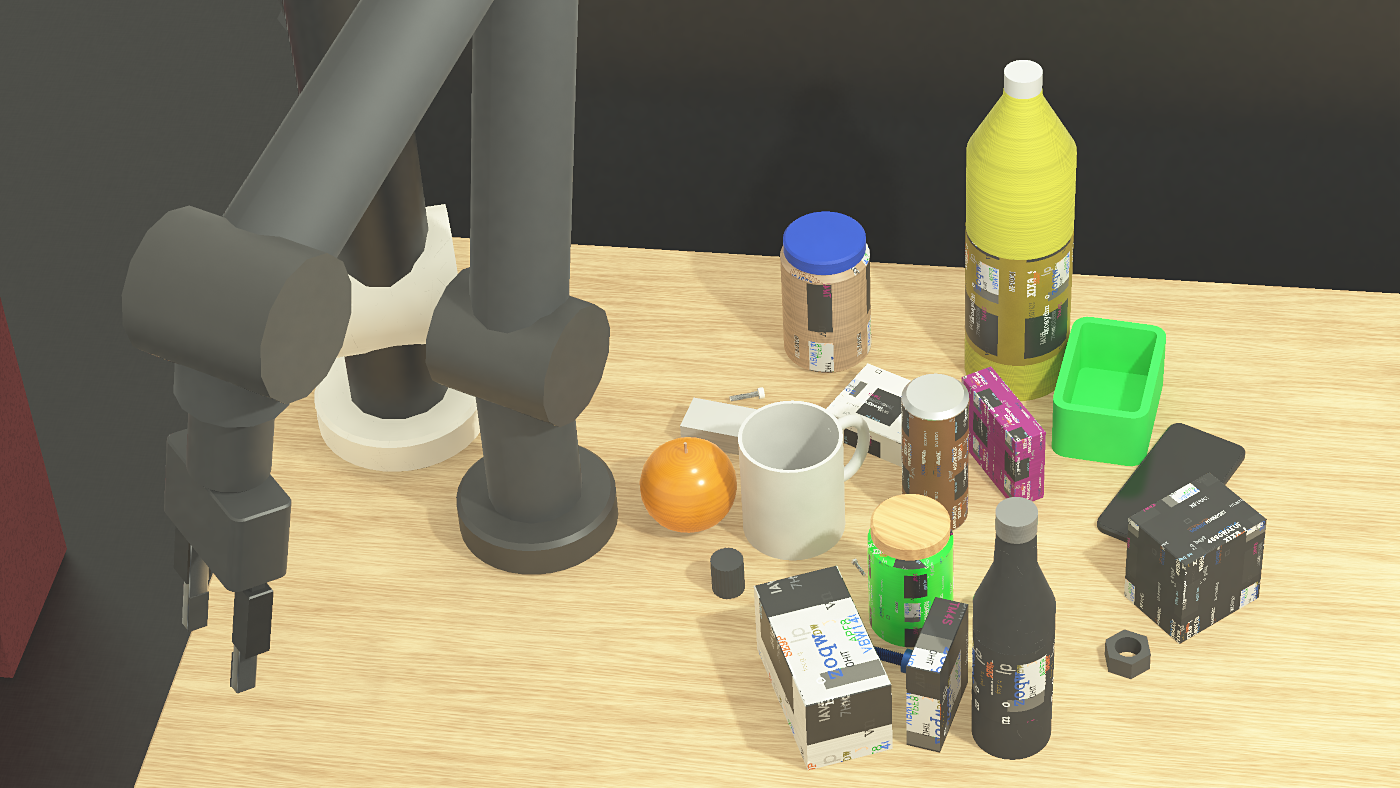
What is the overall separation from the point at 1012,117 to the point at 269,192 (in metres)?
0.71

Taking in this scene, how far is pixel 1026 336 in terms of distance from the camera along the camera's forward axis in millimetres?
2586

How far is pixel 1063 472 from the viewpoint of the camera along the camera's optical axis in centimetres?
256.9

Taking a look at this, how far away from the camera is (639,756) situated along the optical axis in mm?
2367

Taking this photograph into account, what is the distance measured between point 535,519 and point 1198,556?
0.53 metres

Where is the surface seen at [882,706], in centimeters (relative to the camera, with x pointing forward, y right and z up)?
(232.3, 13.5, -23.1)

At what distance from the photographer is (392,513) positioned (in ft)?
8.44

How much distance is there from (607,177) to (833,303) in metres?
0.46

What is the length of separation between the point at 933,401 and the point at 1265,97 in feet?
1.89

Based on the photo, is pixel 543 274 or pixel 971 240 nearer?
pixel 543 274

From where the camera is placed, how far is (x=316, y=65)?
2.35 metres

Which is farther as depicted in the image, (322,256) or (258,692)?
(258,692)

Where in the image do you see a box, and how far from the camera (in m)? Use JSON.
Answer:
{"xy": [937, 674], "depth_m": 2.296}

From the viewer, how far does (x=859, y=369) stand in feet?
8.78

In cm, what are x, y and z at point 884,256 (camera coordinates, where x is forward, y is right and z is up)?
(302.5, 17.8, 13.3)

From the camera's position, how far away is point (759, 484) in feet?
8.09

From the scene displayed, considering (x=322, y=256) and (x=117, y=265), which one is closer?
(x=322, y=256)

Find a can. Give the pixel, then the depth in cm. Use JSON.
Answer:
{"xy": [936, 442], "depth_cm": 245.0}

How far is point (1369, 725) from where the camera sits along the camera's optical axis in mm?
2353
